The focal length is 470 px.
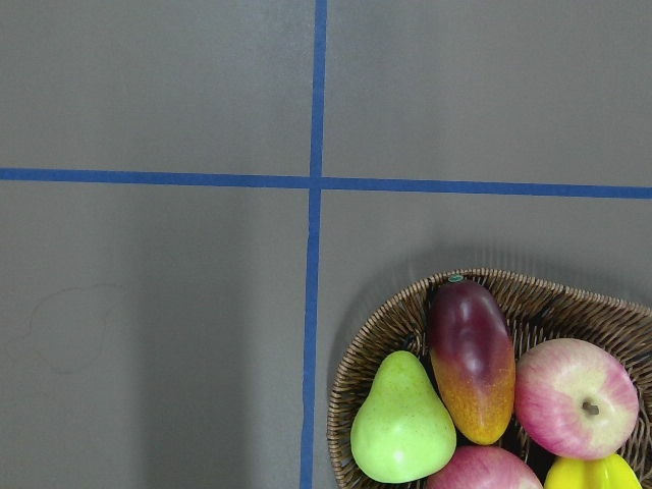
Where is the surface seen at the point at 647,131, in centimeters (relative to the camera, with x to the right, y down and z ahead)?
(28.0, -9.7, 40.8)

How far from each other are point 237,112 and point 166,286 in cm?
15.8

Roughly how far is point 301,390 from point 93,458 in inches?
7.01

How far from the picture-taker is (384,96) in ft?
1.321

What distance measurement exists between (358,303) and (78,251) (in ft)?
0.775

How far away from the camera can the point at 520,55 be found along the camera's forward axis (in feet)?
1.337

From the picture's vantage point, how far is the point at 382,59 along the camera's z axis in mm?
404

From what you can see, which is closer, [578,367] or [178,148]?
[578,367]

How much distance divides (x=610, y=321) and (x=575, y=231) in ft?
0.263

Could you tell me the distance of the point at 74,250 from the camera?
0.390 m

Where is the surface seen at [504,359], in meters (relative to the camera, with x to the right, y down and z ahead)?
(0.122, 0.080, 0.322)

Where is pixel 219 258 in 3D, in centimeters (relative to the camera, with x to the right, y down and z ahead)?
(-8.9, 1.3, 39.3)

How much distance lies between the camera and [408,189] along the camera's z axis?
40.0 centimetres

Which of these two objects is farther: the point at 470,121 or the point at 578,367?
the point at 470,121

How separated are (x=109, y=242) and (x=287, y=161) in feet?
0.535

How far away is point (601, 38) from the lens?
411 millimetres

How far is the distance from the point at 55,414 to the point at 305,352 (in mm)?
210

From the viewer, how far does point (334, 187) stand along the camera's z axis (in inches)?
15.69

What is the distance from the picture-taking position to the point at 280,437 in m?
0.388

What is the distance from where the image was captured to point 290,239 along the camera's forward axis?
1.298 ft

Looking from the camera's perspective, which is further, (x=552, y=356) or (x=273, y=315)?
(x=273, y=315)
